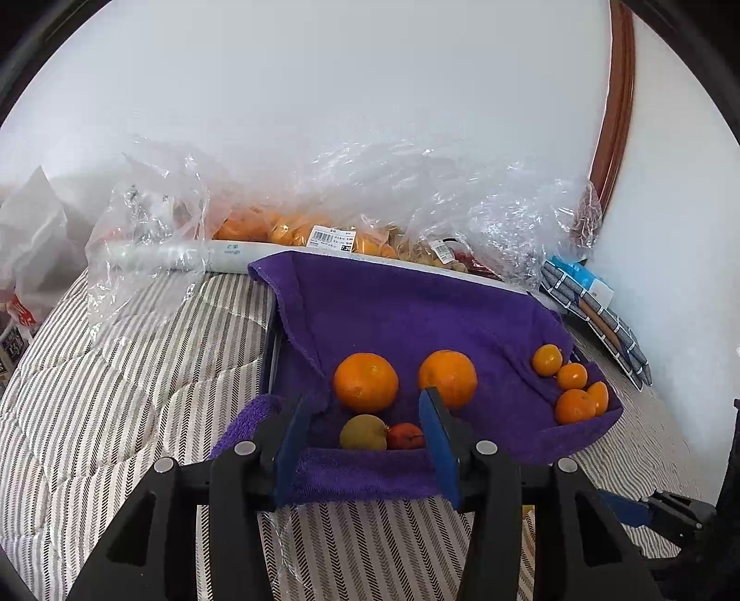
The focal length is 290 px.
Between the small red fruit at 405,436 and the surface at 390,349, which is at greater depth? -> The surface at 390,349 is further.
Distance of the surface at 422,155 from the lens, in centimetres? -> It's roughly 38.6 centimetres from the lens.
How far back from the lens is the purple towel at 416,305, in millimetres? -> The depth is 300 millimetres.
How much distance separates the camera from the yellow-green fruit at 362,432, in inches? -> 5.6 inches from the camera.
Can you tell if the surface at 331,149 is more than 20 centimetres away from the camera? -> Yes.
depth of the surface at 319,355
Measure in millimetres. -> That's 210 millimetres.
